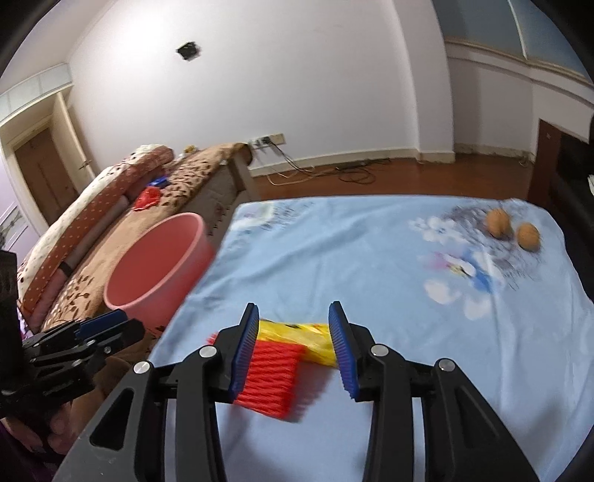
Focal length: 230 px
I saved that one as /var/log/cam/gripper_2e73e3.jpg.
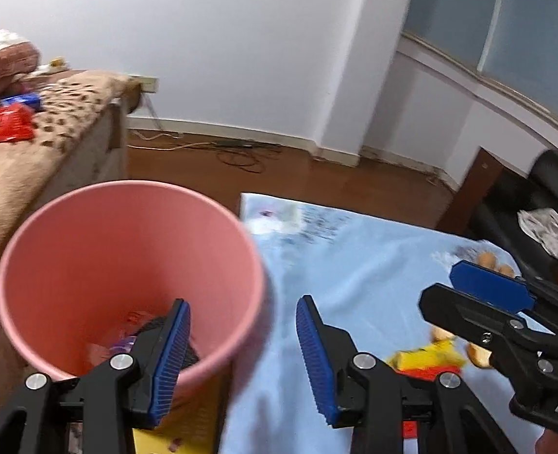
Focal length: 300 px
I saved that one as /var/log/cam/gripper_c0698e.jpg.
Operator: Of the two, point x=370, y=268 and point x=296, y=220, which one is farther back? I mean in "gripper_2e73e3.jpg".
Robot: point x=296, y=220
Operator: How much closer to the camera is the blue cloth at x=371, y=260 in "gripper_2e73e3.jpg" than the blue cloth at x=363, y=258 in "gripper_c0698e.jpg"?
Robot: 10.5 cm
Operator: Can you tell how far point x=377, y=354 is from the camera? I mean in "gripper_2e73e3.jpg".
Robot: roughly 7.4 cm
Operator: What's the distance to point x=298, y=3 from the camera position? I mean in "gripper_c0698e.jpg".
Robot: roughly 128.0 cm
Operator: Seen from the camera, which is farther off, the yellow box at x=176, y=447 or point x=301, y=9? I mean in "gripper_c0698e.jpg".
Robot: point x=301, y=9
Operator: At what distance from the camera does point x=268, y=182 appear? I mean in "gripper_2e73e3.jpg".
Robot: roughly 170.7 cm
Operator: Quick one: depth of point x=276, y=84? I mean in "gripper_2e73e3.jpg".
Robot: roughly 130.4 cm
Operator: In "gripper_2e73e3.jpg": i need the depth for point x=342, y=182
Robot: roughly 141.5 cm
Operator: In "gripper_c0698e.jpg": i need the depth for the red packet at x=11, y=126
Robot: roughly 30.8 cm
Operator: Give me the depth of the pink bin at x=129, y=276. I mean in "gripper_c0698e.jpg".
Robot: roughly 33.9 cm
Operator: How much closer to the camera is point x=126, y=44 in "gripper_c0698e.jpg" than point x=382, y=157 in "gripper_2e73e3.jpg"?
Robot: 29.7 cm
